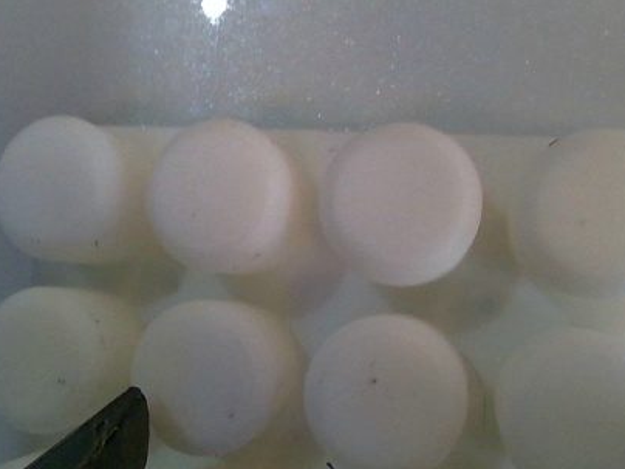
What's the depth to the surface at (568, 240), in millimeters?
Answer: That's 89 millimeters.
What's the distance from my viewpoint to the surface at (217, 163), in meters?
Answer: The surface at (217, 163) sits about 0.105 meters away.
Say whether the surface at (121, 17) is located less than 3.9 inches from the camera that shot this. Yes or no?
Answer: No
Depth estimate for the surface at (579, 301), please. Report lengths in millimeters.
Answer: 99 millimeters or so.
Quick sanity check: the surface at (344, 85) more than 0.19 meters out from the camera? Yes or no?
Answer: No
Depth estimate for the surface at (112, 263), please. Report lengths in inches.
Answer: About 4.7 inches from the camera.
